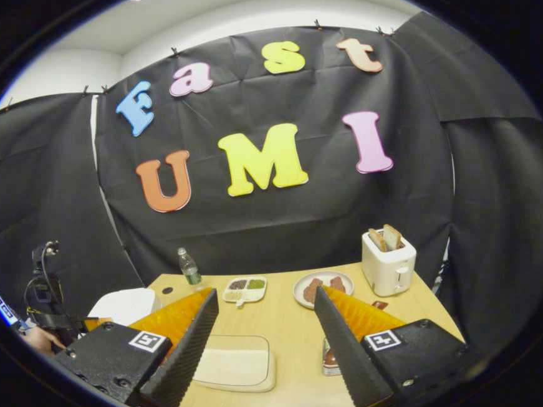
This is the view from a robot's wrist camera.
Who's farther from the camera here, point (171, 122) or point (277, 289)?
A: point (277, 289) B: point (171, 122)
B
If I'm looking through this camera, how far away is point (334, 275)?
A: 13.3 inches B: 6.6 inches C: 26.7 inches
C
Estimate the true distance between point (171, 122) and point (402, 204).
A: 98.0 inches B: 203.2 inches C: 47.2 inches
C
